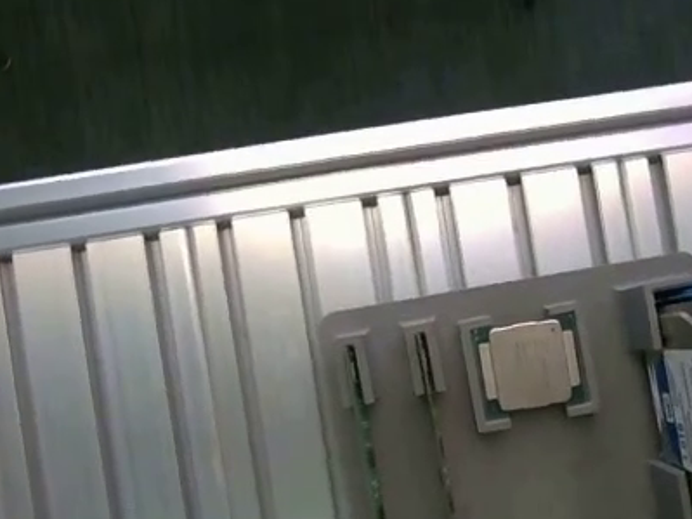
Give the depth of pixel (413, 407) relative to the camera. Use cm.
35.2 centimetres

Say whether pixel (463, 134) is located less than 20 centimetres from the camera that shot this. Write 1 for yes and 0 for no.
0

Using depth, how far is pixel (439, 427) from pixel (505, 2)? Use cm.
112.9 centimetres

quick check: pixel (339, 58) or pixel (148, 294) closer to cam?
Pixel (148, 294)

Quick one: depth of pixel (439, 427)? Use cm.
34.9 centimetres

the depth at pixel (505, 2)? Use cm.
129.4 centimetres

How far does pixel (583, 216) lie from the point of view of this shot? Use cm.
36.7 centimetres

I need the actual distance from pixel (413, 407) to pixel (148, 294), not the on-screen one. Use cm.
15.5 centimetres

